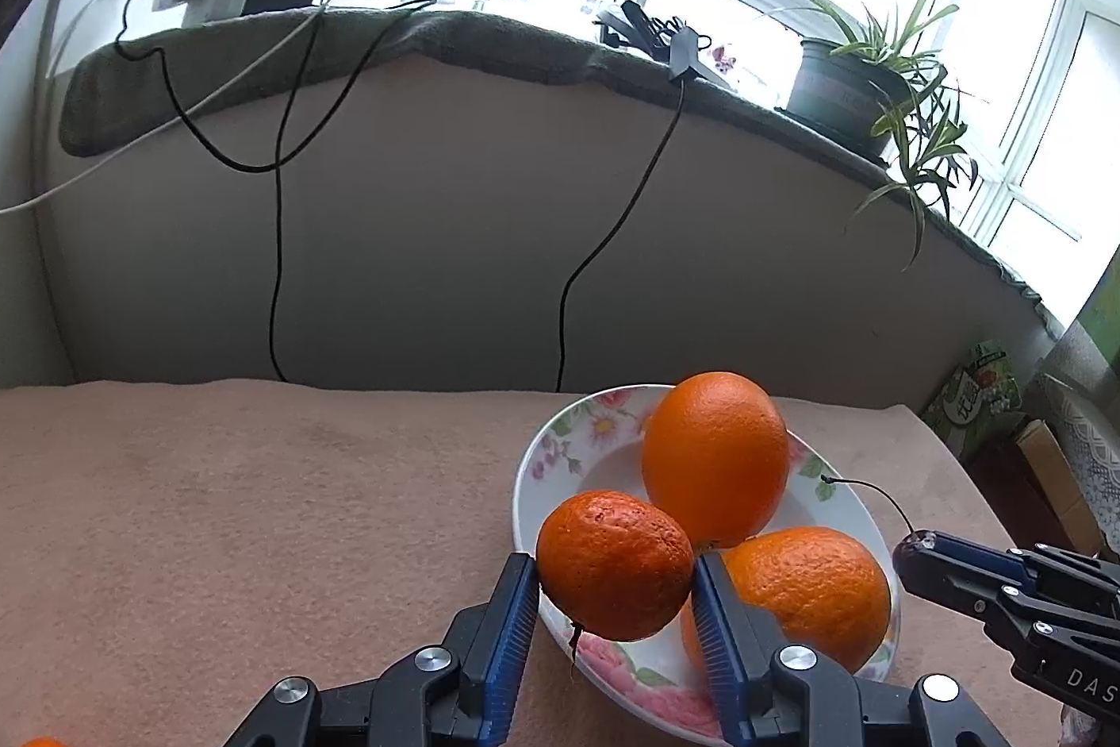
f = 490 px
Q1. I'm trying to figure out if the potted plant or the floral white plate is closer to the camera. Which?
A1. the floral white plate

Q2. Looking at the picture, what's the actual width of the small tangerine?
A2. approximately 3.7 centimeters

Q3. In this picture, how far from the camera is the small tangerine?
A3. approximately 10.0 centimeters

